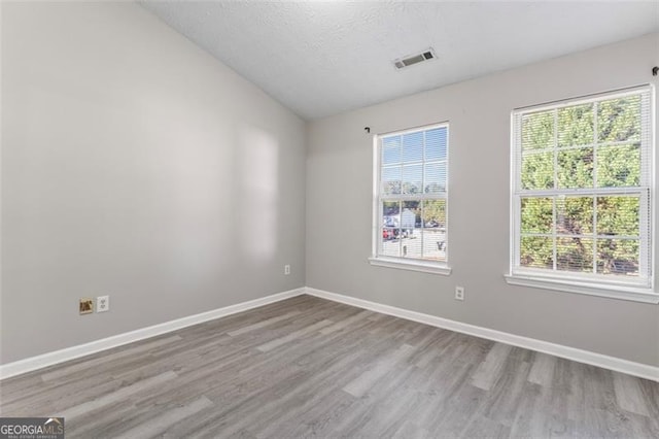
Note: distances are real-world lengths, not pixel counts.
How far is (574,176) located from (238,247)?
3348 millimetres

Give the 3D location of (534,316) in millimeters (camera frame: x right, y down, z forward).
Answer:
(1778, 842, 2600)

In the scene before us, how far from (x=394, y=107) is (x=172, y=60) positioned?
2380mm

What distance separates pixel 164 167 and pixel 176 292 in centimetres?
123

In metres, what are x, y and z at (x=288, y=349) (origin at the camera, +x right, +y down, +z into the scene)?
(-0.35, 1.12, 2.58)

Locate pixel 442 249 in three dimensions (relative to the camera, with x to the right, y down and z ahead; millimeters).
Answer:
(1201, 324, 3199)

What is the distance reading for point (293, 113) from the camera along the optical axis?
13.8ft

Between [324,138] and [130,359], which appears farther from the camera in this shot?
[324,138]

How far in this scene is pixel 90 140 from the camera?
2.44 meters

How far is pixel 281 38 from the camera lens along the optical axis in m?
2.85

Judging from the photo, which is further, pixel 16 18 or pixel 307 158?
pixel 307 158

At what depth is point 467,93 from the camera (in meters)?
2.96

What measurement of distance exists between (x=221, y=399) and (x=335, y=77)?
3.10 meters

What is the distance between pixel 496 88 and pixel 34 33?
376 centimetres

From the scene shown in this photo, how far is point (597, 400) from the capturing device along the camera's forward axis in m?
1.90

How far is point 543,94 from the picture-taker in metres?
2.59

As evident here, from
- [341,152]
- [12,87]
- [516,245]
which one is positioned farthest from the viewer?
[341,152]

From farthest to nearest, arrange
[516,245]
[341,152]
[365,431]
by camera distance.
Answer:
1. [341,152]
2. [516,245]
3. [365,431]

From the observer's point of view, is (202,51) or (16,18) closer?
(16,18)

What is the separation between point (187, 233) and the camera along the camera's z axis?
3068 millimetres

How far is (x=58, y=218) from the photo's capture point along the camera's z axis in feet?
7.54

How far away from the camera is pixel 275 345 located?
2650mm

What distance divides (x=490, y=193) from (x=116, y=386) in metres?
3.33
